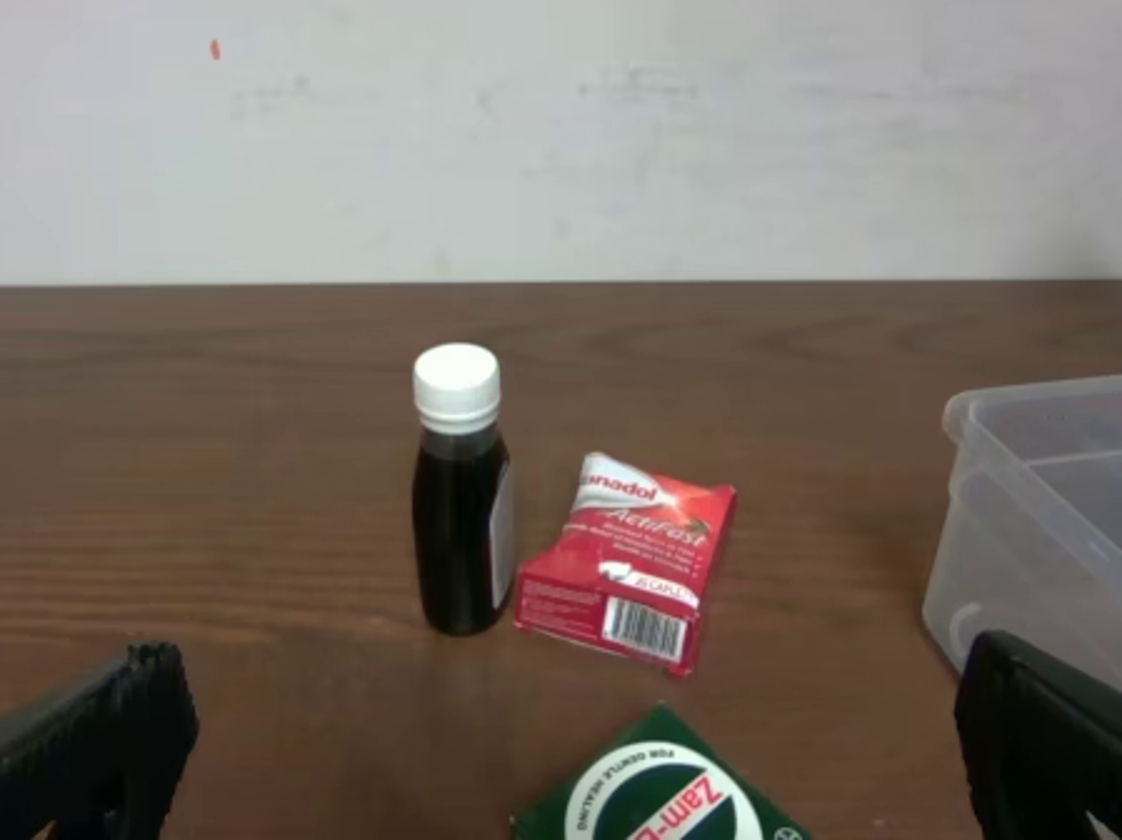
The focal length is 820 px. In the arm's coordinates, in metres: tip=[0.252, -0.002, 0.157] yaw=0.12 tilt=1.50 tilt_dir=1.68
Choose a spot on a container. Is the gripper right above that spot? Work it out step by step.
Container: at (1113, 461)
Going straight down, the gripper lands: below the picture
Gap right in the picture ≈ 0.224 m
Gap up in the picture ≈ 0.195 m
Picture right, in the arm's axes = (cos(yaw), sin(yaw)) = (cos(0.12), sin(0.12)) = (0.993, 0.120)
Picture up, in the arm's axes = (-sin(yaw), cos(yaw)) = (-0.120, 0.993)
Move = gap right × picture right + gap up × picture up = 0.224 × (0.993, 0.120) + 0.195 × (-0.120, 0.993) = (0.199, 0.221) m
Target = tip + move = (0.252, -0.002) + (0.199, 0.221) = (0.451, 0.219) m
Distance to move = √(0.199² + 0.221²) = 0.297 m
Lined up (within 0.02 m)? 0.297 ≥ 0.02, so no
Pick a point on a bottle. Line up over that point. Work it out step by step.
Bottle: at (463, 461)
Going straight down, the gripper lands: below the picture
Gap right in the picture ≈ -0.028 m
Gap up in the picture ≈ 0.167 m
Picture right, in the arm's axes = (cos(yaw), sin(yaw)) = (cos(0.12), sin(0.12)) = (0.993, 0.120)
Picture up, in the arm's axes = (-sin(yaw), cos(yaw)) = (-0.120, 0.993)
Move = gap right × picture right + gap up × picture up = -0.028 × (0.993, 0.120) + 0.167 × (-0.120, 0.993) = (-0.048, 0.162) m
Target = tip + move = (0.252, -0.002) + (-0.048, 0.162) = (0.204, 0.160) m
Distance to move = √((-0.048)² + 0.162²) = 0.169 m
Lined up before moving (within 0.02 m)? 0.169 ≥ 0.02, so no
